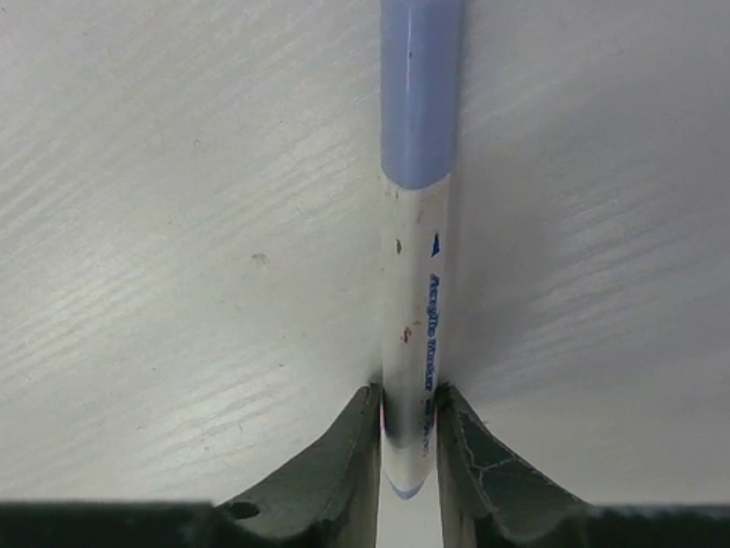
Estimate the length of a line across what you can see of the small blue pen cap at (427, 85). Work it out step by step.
Physical size ≈ 1.2 cm
Endpoints: (380, 85), (456, 86)
Size in pixels = √((456 − 380)² + (86 − 85)²) = 76 px
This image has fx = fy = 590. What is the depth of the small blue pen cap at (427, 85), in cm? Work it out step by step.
Distance = focal length × physical size ÷ size in pixels = 590 × 1.2 ÷ 76 = 9.3 cm
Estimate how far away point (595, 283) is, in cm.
12.4
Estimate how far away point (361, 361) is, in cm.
14.3
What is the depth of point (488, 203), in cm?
11.4
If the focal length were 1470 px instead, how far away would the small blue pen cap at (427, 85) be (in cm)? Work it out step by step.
Distance = focal length × physical size ÷ size in pixels = 1470 × 1.2 ÷ 76 = 23.2 cm
